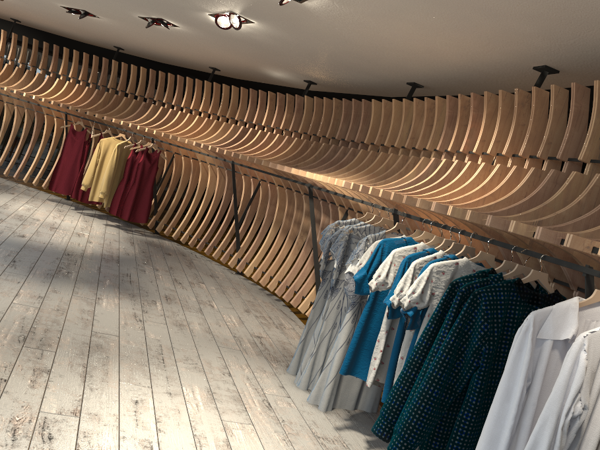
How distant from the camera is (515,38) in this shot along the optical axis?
13.0 ft

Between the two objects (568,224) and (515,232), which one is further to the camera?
(568,224)

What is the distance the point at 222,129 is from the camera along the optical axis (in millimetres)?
8600

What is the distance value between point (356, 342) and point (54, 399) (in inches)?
68.1

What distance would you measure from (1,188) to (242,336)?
6.04 meters

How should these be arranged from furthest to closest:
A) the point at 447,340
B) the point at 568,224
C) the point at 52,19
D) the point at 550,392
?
the point at 52,19 > the point at 568,224 > the point at 447,340 > the point at 550,392

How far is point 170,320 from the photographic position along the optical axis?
4.97m

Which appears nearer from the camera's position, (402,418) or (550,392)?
(550,392)

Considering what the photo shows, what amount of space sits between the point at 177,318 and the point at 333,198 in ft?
7.55

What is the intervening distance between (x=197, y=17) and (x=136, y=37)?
2.82 m

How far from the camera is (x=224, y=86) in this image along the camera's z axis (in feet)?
28.4

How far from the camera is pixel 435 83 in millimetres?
5915

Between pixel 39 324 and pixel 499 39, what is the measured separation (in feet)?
12.2

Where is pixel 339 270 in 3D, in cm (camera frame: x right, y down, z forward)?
(28, 32, 417)

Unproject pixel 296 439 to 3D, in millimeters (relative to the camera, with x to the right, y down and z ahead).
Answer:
(-20, 1248, 3426)

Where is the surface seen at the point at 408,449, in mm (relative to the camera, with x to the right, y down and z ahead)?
(489, 1011, 2662)

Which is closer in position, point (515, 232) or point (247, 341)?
point (515, 232)

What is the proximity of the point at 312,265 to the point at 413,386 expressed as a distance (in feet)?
13.3

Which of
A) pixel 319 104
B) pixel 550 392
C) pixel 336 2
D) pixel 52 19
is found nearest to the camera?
pixel 550 392

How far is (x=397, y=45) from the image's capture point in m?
4.95

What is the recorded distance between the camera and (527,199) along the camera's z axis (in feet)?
12.0

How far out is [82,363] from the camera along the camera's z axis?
3.57 m

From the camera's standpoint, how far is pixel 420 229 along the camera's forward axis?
471cm
